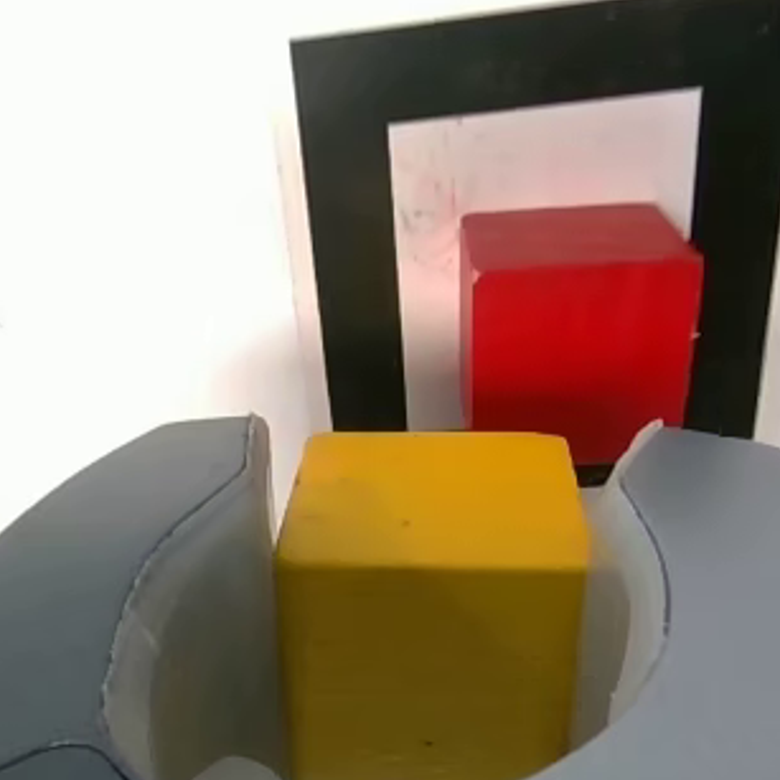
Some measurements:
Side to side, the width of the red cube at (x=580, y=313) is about 4 centimetres.
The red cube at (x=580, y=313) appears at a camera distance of 18 centimetres.
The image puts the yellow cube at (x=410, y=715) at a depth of 13 centimetres.
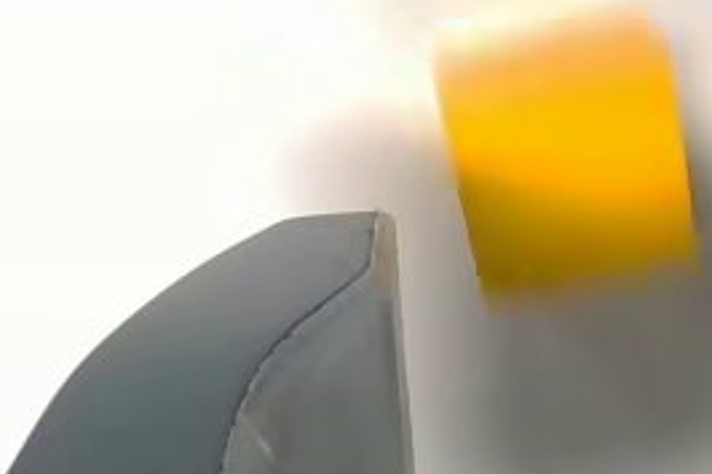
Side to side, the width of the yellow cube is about 4 centimetres.
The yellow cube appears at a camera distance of 18 centimetres.
